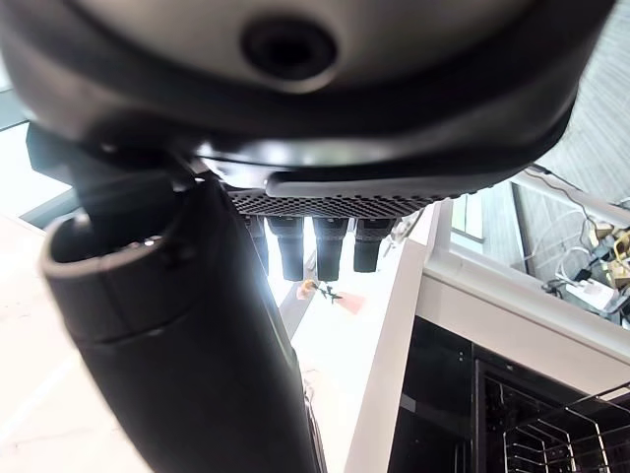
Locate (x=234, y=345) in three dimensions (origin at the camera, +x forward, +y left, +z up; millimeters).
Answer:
(60, 16, -20)

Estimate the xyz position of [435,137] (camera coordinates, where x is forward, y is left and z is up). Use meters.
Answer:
(0.049, -0.020, 0.018)

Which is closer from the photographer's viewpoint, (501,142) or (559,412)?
(501,142)

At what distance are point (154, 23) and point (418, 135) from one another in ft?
0.130

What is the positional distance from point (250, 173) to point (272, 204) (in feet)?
0.091

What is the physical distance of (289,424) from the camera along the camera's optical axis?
7.2 cm

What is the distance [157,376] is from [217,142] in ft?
0.139

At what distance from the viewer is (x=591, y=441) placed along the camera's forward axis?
373mm

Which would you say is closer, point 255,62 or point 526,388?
point 255,62

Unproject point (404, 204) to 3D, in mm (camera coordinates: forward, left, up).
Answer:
(78, -24, 11)

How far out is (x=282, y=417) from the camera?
0.070m

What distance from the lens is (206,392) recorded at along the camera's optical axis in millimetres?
57

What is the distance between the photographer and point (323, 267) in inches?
7.00

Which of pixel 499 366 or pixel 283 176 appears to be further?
pixel 499 366

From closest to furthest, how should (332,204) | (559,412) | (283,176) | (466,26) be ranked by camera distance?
(466,26), (283,176), (332,204), (559,412)

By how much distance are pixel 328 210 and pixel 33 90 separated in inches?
2.69

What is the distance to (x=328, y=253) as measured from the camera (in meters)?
0.169

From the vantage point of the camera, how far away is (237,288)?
0.060 meters

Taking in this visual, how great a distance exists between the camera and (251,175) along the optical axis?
5.8cm

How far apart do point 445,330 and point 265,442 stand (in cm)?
41.6

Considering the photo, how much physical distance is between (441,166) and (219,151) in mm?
39

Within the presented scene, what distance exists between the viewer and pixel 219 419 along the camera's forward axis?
60mm

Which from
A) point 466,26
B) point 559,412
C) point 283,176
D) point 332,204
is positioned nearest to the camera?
point 466,26
